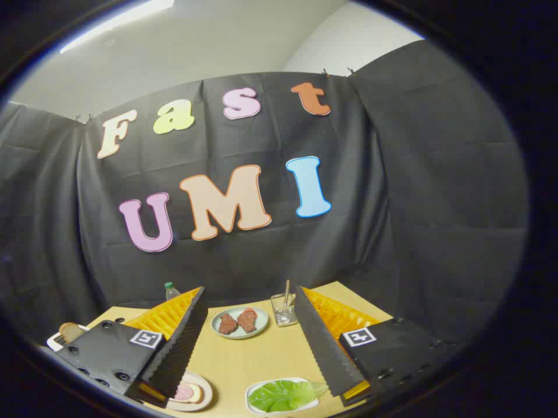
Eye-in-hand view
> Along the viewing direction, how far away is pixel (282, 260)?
86.5 centimeters
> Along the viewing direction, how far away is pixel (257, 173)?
83.8 centimeters
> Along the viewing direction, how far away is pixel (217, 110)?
80.5 centimeters
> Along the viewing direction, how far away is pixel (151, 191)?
76.2 centimeters
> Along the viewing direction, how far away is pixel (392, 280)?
90.3 centimeters
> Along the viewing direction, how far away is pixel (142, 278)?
73.7 centimeters
